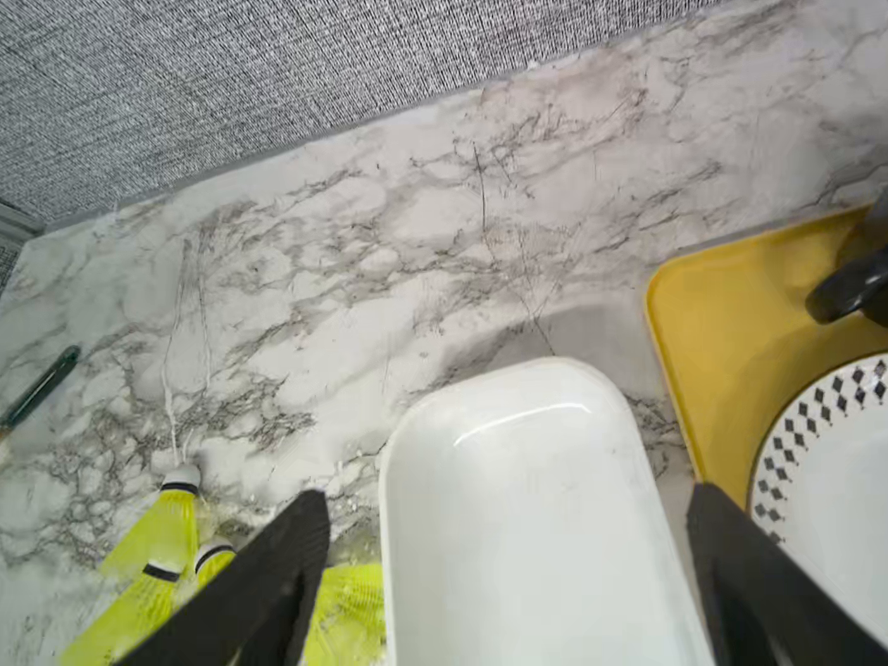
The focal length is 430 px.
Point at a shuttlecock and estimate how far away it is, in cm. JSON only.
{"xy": [160, 540], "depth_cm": 33.4}
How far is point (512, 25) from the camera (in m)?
0.441
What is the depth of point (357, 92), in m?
0.491
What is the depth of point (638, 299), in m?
0.341
